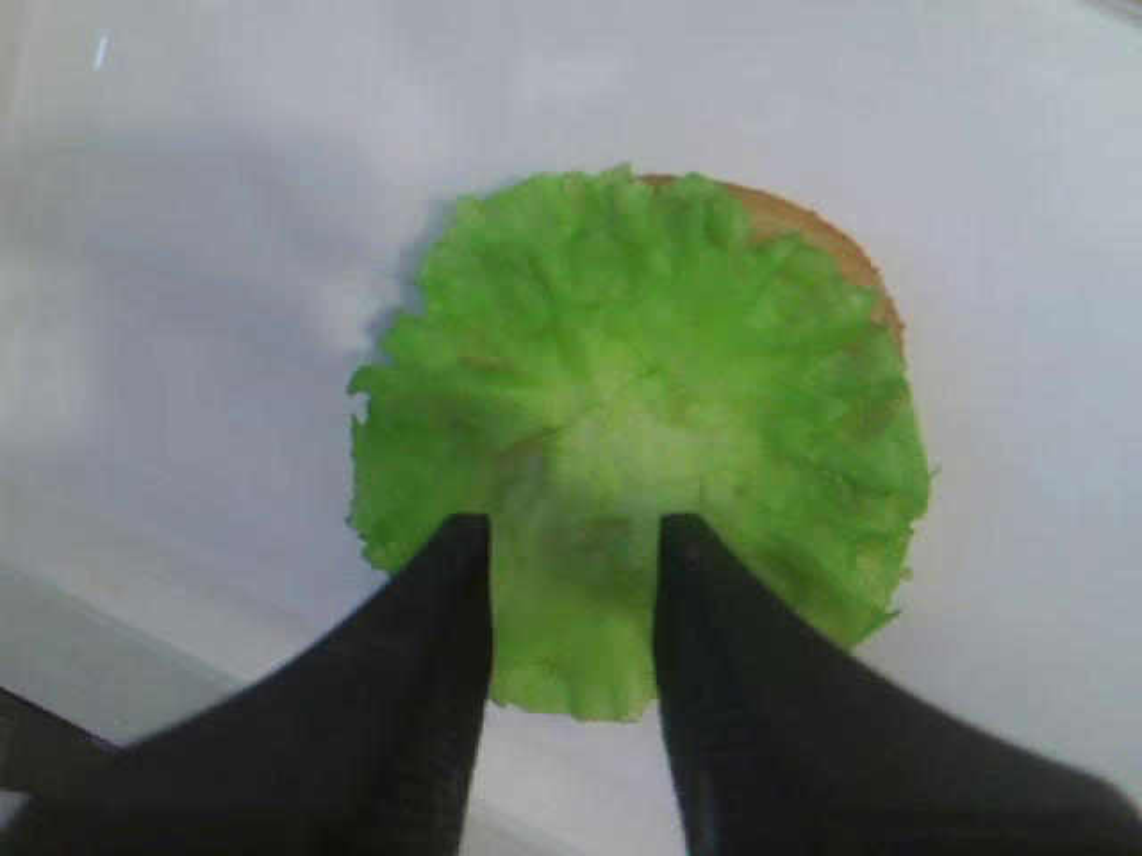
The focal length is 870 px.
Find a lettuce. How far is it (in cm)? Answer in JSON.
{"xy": [612, 364], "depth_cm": 17.8}
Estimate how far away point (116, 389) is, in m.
0.221
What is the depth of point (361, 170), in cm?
19.8
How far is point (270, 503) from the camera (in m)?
0.221
